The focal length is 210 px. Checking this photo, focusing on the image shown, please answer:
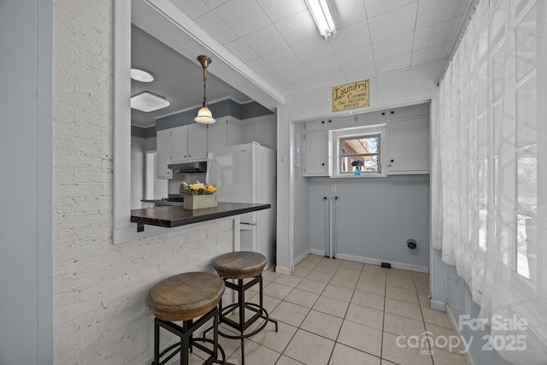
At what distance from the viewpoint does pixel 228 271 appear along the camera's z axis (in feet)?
5.28

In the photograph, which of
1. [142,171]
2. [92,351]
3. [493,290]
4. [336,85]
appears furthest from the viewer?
[142,171]

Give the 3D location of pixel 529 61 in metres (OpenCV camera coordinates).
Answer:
(0.90, -0.42, 0.73)

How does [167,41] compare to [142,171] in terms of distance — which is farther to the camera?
[142,171]

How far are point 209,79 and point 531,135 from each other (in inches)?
125

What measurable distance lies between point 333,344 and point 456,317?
3.57ft

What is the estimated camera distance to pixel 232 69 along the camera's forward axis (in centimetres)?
223

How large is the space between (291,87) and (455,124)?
189 centimetres

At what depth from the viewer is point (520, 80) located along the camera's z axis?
0.77 m

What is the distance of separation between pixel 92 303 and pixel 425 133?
3683 mm

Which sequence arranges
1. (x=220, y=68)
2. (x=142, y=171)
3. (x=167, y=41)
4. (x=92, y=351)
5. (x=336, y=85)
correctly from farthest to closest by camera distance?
(x=142, y=171)
(x=336, y=85)
(x=220, y=68)
(x=167, y=41)
(x=92, y=351)

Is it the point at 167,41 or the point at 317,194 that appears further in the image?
the point at 317,194

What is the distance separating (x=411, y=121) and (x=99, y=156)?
341 cm

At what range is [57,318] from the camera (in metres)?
1.01

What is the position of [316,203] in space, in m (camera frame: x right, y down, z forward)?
(0.77, 0.37, 3.73)

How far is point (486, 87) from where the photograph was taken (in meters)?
1.06

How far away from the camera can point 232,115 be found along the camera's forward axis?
12.0ft

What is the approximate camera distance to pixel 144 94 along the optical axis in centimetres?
334

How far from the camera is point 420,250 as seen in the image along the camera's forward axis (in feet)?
9.75

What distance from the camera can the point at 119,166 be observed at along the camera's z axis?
1238 millimetres

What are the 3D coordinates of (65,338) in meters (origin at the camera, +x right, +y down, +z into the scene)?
(-1.04, 0.78, 1.04)

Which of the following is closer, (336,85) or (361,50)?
(361,50)

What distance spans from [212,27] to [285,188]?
2010mm
